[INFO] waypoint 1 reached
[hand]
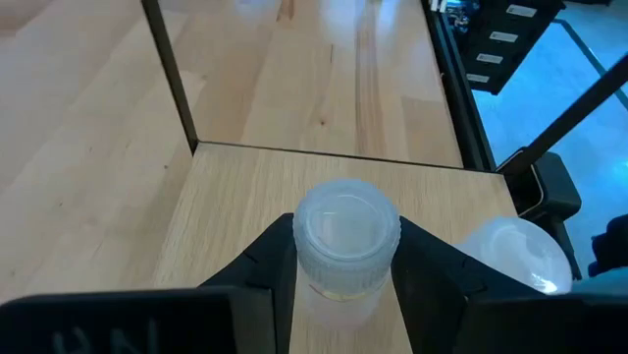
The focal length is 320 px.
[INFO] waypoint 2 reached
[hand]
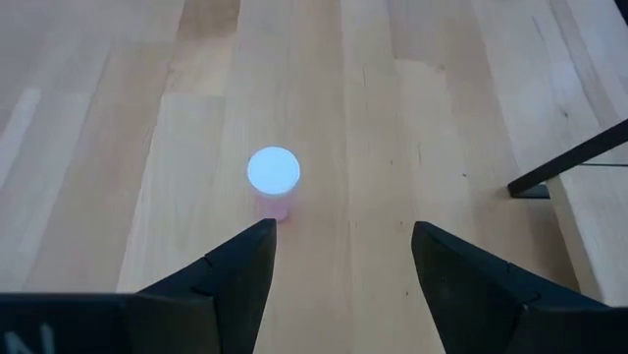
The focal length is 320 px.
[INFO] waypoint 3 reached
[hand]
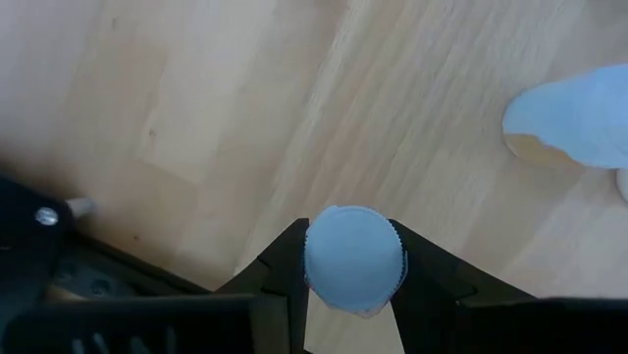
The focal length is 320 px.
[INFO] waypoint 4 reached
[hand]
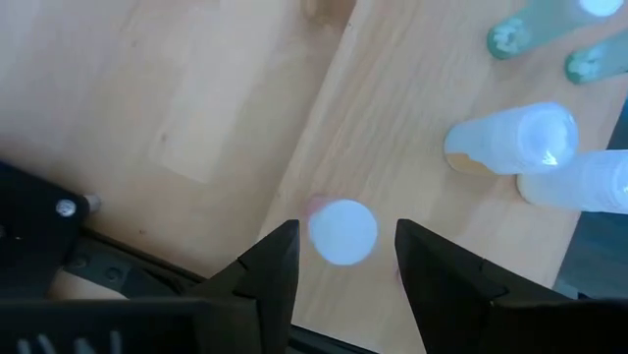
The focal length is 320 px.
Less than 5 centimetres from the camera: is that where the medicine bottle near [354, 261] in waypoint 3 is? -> no
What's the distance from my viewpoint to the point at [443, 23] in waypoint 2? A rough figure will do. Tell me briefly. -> Around 31 centimetres.
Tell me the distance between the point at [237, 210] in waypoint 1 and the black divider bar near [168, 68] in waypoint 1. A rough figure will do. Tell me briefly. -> Straight line: 8 centimetres.
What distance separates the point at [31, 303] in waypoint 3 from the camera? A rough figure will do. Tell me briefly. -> The depth is 18 centimetres.
